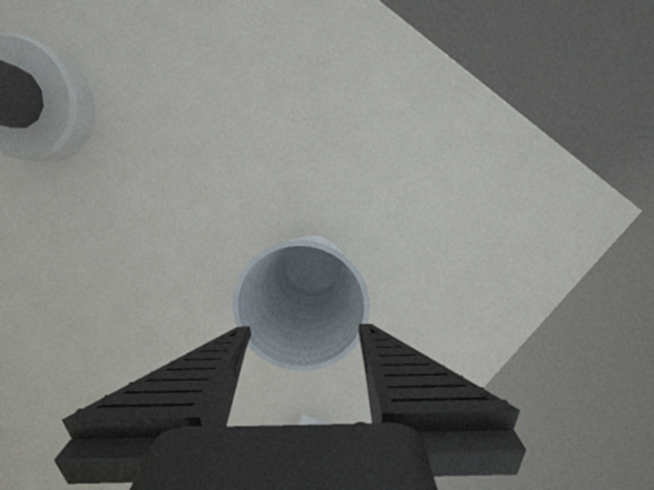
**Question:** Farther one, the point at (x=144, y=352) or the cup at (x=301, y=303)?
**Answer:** point at (x=144, y=352)

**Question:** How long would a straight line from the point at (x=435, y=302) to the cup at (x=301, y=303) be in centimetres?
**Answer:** 12.0

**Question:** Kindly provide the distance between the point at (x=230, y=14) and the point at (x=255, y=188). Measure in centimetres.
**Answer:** 13.2

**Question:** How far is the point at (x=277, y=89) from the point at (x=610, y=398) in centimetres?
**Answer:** 151.4

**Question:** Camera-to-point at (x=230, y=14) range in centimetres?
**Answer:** 22.6

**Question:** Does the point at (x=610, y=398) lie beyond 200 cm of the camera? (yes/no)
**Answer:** No.

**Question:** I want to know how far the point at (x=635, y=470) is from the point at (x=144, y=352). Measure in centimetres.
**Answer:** 174.6

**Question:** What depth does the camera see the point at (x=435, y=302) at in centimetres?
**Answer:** 26.1

